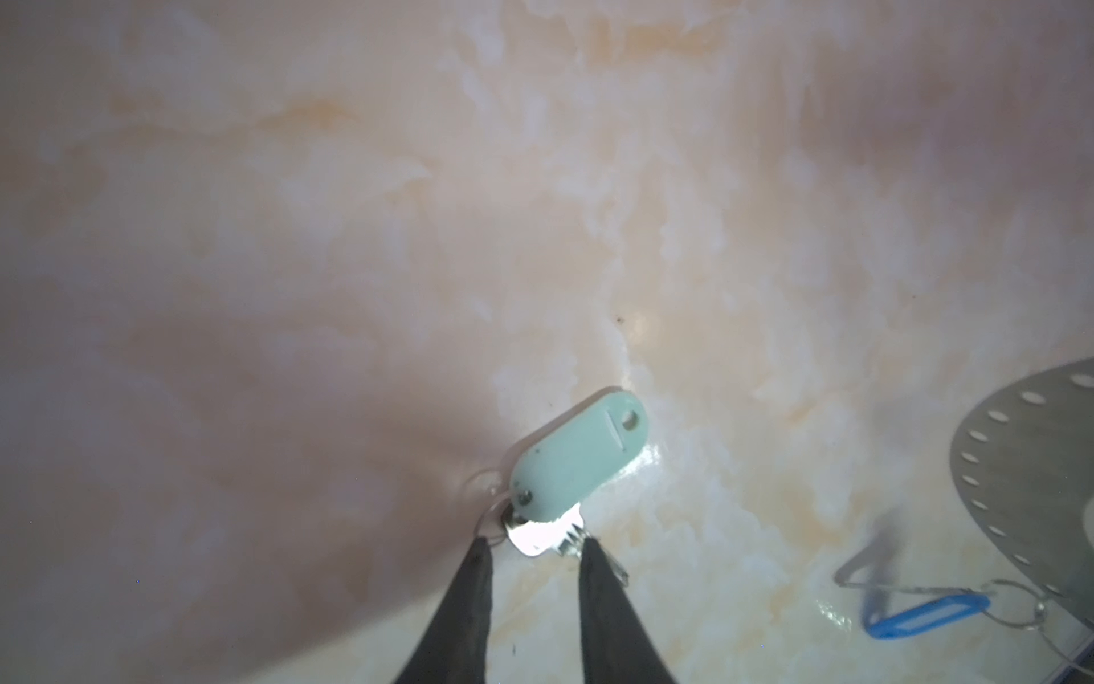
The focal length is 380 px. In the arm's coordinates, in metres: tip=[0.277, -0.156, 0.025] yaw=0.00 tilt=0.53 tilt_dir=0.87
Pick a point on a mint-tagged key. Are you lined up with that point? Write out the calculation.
Mint-tagged key: at (571, 464)
Where the gripper would land: (513, 521)
Offset right in the image: about 0.018 m
Offset up in the image: about 0.014 m
Image right, in the arm's axes = (cos(yaw), sin(yaw)) = (cos(0.00), sin(0.00)) = (1.000, 0.000)
Image up, in the arm's axes = (-sin(yaw), cos(yaw)) = (0.000, 1.000)
Move = offset right * image right + offset up * image up = 0.018 * (1.000, 0.000) + 0.014 * (0.000, 1.000) = (0.018, 0.014) m
Target = tip + move = (0.277, -0.156) + (0.018, 0.014) = (0.295, -0.142) m
Length of the move = sqrt(0.018^2 + 0.014^2) = 0.023 m
Lined up (within 0.02 m)? 0.023 >= 0.02, so no
